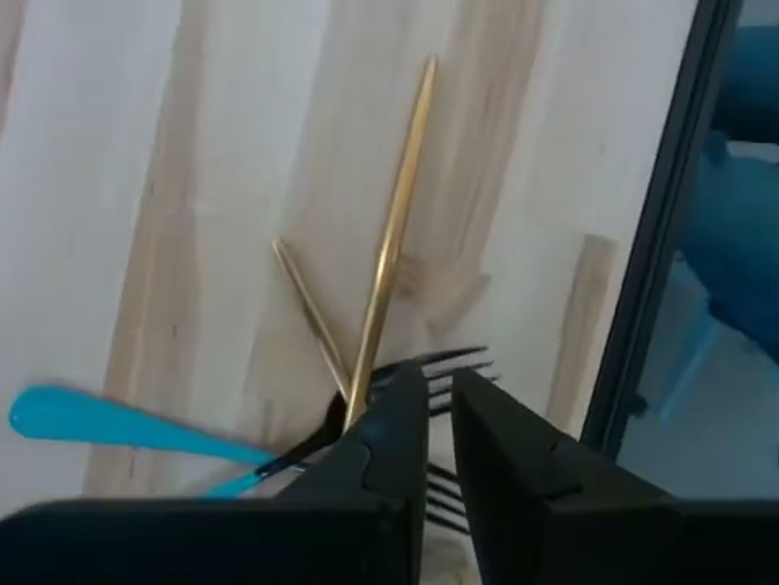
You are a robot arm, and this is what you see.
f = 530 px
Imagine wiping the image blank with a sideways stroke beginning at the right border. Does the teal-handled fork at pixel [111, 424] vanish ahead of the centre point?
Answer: no
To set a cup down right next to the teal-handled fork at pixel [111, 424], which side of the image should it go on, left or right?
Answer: left
